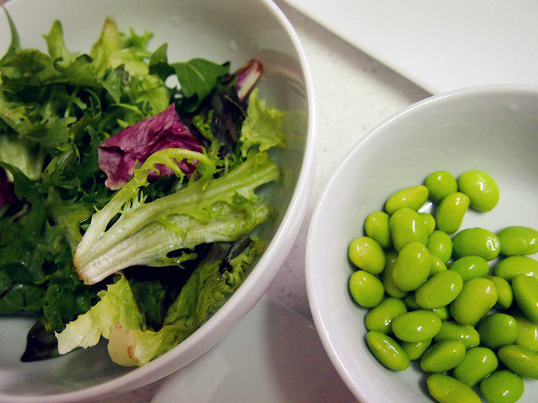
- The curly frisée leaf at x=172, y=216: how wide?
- 3 cm
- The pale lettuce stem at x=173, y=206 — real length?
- 5 cm
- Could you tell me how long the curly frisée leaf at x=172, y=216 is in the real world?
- 6 cm
